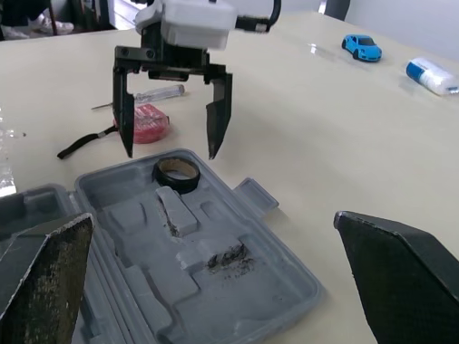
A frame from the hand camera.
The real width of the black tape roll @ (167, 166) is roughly 4.3 centimetres.
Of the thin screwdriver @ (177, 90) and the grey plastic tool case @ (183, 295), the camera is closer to the grey plastic tool case.
